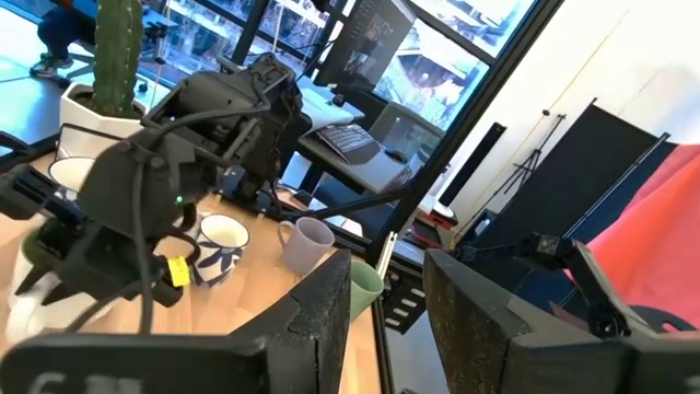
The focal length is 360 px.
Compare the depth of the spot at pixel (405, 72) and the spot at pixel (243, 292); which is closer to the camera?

The spot at pixel (243, 292)

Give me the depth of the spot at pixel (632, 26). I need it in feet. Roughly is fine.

9 feet

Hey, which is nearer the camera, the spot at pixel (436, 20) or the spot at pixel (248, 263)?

The spot at pixel (248, 263)

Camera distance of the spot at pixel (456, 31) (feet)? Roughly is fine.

11 feet

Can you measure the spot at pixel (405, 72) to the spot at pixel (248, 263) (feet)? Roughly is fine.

10 feet

